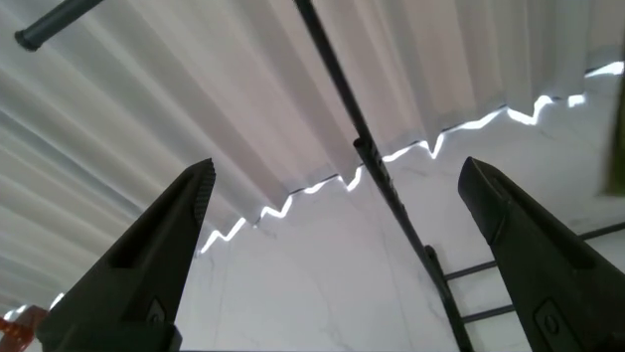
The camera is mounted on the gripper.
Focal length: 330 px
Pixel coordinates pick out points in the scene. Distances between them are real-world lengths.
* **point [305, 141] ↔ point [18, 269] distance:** 1.76 m
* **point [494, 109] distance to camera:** 1.39 m
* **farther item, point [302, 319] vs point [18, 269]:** point [18, 269]
